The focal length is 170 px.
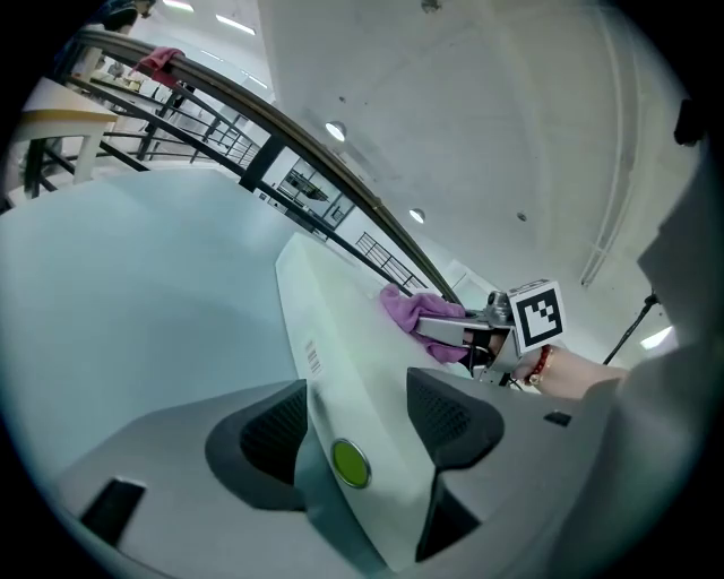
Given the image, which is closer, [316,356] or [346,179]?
[316,356]

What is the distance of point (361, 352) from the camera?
0.368 feet

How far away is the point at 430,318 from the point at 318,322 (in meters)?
0.16

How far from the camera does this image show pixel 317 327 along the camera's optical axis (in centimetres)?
12.0

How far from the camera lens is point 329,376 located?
0.10 m

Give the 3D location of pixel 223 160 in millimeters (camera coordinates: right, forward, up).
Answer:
(-490, 412, 457)

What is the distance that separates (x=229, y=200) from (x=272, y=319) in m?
0.32

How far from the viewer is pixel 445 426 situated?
5.8 centimetres

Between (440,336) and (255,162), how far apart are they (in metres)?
0.73

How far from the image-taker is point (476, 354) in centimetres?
19.4

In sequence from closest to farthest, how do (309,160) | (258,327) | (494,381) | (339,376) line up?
1. (339,376)
2. (258,327)
3. (494,381)
4. (309,160)

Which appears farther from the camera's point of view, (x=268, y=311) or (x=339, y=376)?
(x=268, y=311)

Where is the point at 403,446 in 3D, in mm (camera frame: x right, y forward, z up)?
(22, 71, -84)

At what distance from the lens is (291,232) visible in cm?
43.2

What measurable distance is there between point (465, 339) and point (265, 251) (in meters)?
0.32

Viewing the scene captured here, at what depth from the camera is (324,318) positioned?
120 mm

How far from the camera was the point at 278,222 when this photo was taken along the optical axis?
1.383ft

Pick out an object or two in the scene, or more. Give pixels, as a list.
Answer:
- board [339, 304]
